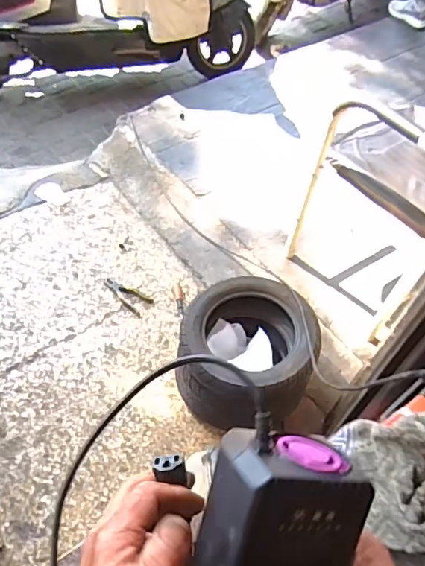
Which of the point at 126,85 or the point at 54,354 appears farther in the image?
the point at 126,85

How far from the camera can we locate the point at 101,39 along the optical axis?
2482mm

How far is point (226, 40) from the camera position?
263.0 centimetres

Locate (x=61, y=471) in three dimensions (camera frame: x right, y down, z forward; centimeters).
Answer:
(-40.9, 51.3, 127.7)

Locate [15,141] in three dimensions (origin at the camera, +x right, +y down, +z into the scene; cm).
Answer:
(-94.5, -67.1, 236.8)

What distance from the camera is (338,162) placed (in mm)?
1420

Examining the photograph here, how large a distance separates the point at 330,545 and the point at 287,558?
2.7 centimetres

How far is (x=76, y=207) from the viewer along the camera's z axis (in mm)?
1875

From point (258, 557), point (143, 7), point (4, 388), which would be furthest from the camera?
point (143, 7)

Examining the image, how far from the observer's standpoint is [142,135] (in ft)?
6.536

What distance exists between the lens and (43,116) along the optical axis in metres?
2.496

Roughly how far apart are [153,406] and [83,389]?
0.215 m

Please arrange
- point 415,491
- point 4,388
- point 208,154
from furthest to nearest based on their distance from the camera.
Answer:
point 208,154, point 4,388, point 415,491

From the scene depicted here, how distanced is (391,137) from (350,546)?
138.1cm

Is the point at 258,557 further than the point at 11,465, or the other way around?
the point at 11,465

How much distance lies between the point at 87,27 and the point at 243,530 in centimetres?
258.1

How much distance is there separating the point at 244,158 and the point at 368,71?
35.66 inches

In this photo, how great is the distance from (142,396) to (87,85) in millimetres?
1857

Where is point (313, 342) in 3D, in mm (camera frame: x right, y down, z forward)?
(264, 160, 1303)

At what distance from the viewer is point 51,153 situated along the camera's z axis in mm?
2318

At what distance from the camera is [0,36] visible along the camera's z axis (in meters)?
2.261

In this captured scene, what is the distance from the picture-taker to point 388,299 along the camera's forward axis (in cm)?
147.0

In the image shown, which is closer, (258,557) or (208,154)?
(258,557)
